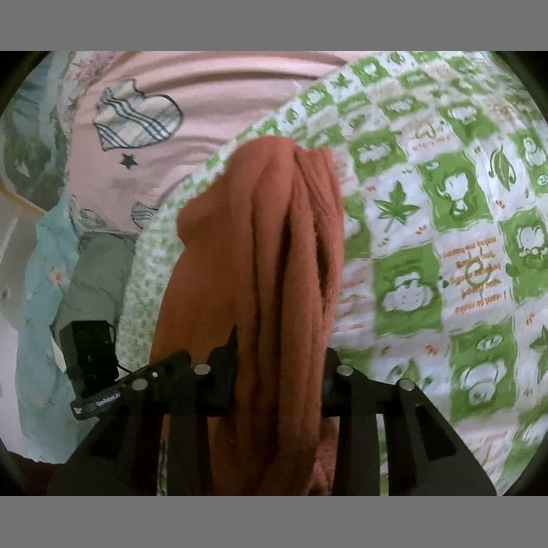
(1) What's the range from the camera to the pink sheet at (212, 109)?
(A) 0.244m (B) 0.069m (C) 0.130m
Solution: (A)
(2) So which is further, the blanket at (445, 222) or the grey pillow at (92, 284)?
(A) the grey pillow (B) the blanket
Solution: (A)
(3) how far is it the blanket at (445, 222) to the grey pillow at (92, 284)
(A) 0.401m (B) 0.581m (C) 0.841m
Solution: (C)
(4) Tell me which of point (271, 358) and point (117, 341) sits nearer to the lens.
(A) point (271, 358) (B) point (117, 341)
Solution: (A)
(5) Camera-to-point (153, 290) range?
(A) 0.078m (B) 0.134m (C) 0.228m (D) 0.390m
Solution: (D)
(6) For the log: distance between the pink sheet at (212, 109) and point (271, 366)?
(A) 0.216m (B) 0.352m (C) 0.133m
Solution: (B)
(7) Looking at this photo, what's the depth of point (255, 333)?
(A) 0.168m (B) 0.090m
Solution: (B)
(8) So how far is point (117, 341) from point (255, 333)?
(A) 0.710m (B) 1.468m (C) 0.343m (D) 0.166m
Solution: (A)
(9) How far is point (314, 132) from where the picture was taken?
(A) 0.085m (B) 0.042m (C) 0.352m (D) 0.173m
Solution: (D)
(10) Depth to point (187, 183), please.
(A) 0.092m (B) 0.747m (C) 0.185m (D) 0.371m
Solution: (D)
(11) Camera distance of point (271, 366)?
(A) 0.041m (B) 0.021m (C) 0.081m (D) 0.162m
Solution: (C)
